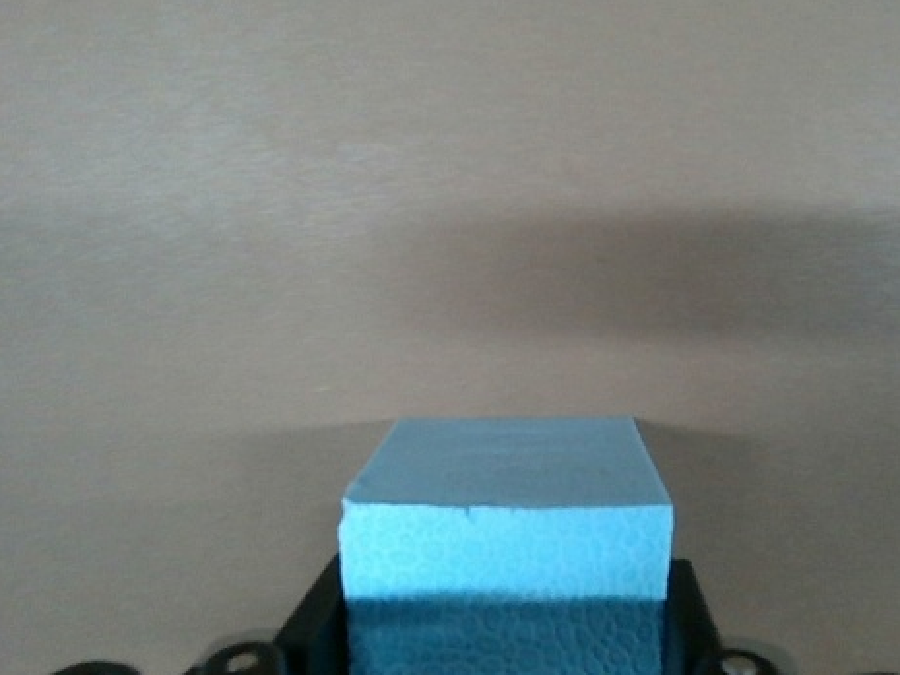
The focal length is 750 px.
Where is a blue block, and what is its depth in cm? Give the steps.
Location: (507, 544)
Endpoints: (350, 606), (662, 606)
Size in the image = 662 - 350 = 312 px
Real size ≈ 5.5 cm
Distance from the camera = focal length · real size / size in the image = 750 · 5.5 / 312 = 13.2 cm
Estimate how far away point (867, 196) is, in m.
0.176
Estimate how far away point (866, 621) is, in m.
0.190
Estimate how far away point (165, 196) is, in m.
0.170
